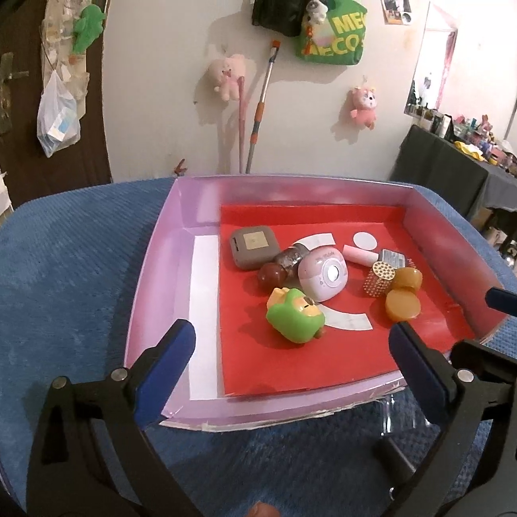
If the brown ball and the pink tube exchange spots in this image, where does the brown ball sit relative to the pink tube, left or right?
Right

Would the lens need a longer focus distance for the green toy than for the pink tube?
No

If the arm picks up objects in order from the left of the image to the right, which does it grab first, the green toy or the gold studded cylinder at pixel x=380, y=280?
The green toy

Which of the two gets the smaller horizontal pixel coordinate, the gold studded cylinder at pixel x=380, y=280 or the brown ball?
The brown ball

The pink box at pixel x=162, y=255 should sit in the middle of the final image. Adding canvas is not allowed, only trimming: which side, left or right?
Right

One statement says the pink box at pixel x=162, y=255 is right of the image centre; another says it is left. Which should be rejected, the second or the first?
The first

